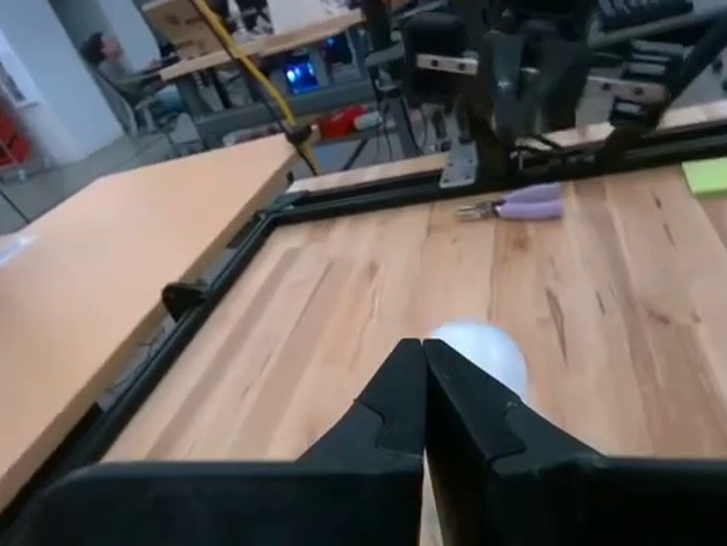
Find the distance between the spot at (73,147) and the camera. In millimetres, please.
5571
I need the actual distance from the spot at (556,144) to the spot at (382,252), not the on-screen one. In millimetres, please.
292
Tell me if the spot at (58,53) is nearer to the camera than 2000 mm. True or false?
False
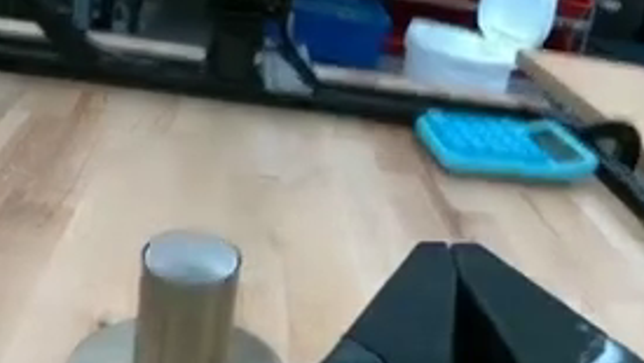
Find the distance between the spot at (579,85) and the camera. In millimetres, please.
1045
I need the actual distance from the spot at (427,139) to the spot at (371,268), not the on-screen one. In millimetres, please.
240
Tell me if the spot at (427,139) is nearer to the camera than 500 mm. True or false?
False
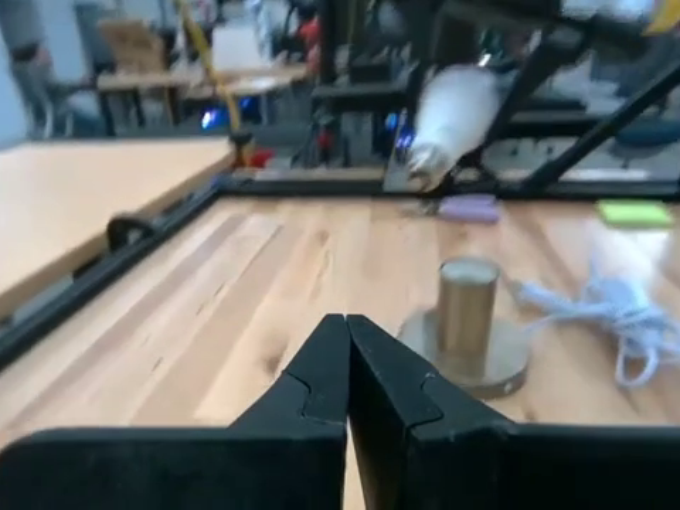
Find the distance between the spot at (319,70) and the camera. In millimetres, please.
1155
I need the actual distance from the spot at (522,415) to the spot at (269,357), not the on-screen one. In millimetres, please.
189
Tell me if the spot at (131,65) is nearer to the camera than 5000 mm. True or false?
True
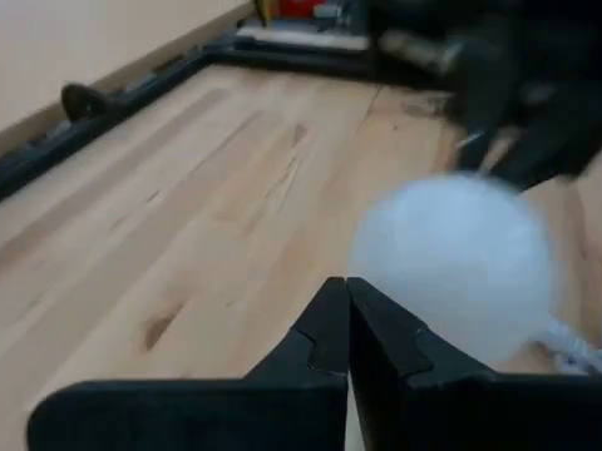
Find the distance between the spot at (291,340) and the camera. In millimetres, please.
69
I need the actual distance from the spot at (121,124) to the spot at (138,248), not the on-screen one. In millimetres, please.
224
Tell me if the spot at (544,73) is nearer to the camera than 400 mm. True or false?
True
